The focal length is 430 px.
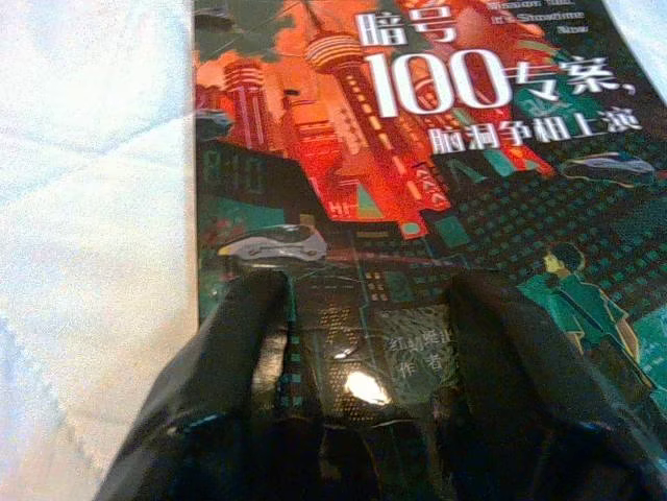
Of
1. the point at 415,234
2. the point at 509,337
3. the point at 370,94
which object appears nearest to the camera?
the point at 509,337

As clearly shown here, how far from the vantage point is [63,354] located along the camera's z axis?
9.7 centimetres

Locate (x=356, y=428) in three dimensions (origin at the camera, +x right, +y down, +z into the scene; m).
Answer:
(0.004, 0.038, 0.090)

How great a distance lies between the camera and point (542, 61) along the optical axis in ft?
0.48

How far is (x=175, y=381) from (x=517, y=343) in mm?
54

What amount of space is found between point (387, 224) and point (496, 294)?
0.04 meters

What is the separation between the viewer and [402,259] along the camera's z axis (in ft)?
0.35

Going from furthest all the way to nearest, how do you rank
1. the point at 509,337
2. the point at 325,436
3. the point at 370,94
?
the point at 370,94, the point at 325,436, the point at 509,337

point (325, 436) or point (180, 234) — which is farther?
point (180, 234)

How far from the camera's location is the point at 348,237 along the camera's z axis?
11.1cm

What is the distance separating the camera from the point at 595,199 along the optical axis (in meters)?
0.12

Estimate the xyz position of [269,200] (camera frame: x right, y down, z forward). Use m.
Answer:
(-0.018, -0.013, 0.114)

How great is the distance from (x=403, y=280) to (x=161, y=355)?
0.201 ft

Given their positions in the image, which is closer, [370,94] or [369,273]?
[369,273]

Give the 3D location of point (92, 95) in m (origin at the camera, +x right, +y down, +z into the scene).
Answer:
(-0.077, -0.049, 0.132)

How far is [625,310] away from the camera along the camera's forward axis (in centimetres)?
10.6

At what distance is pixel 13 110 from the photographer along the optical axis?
4.94 inches

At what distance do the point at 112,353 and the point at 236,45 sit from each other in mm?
103

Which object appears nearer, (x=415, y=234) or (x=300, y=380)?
(x=300, y=380)

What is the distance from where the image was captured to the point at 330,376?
3.64 inches

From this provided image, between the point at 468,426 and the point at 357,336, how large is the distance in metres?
0.03

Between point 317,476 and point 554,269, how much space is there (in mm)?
77

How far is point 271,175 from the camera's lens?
0.12m
